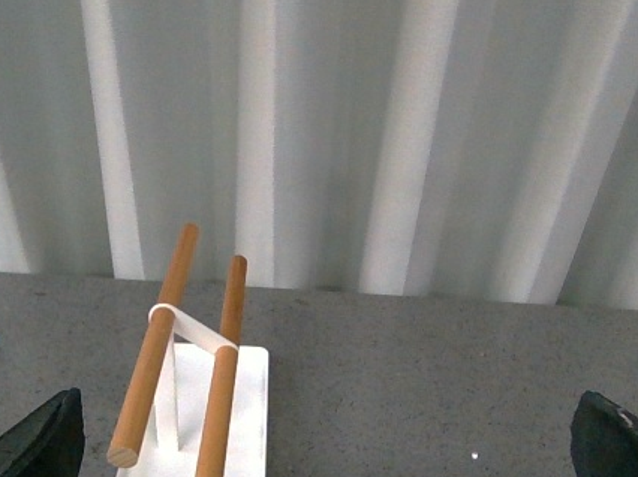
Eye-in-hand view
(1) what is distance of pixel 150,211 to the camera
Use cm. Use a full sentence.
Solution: The range from the camera to pixel 150,211 is 62.8 cm.
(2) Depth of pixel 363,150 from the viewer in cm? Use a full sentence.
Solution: The z-distance from the camera to pixel 363,150 is 63.5 cm.
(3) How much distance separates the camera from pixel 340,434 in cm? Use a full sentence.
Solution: The camera is separated from pixel 340,434 by 47.8 cm.
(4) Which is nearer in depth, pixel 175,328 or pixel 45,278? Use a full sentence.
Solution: Looking at pixel 175,328 and pixel 45,278, the camera sits closer to pixel 175,328.
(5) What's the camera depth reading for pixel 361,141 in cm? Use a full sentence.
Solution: The image puts pixel 361,141 at a depth of 63.1 cm.
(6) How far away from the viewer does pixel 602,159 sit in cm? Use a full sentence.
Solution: The camera sees pixel 602,159 at a depth of 61.5 cm.
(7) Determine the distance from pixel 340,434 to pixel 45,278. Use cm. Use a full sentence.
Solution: The real-world distance between pixel 340,434 and pixel 45,278 is approximately 39.3 cm.
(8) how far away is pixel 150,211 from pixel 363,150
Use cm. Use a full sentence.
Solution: Pixel 150,211 lies at a distance from pixel 363,150 of about 23.2 cm.
